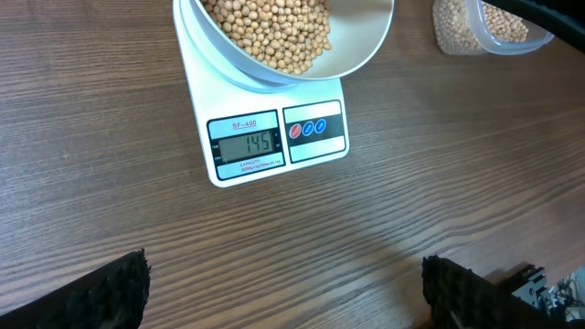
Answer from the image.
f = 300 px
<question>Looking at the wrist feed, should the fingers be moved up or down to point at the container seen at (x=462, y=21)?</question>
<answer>Up.</answer>
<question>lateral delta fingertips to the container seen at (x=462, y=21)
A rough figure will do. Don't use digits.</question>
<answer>Right: two hundred four millimetres.</answer>
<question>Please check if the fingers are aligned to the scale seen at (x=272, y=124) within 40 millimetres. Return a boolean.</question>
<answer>True</answer>
